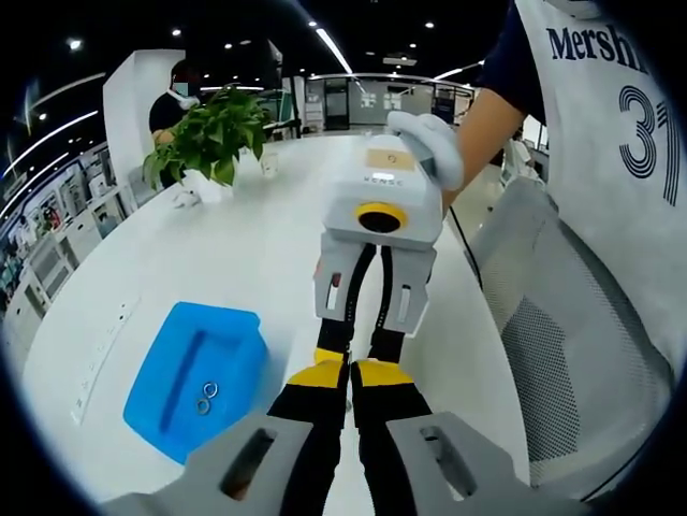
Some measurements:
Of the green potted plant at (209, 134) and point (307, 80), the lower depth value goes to the green potted plant at (209, 134).
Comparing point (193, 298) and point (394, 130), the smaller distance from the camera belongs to point (394, 130).
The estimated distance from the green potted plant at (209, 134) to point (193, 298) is 37.6cm.
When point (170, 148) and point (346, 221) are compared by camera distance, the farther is point (170, 148).
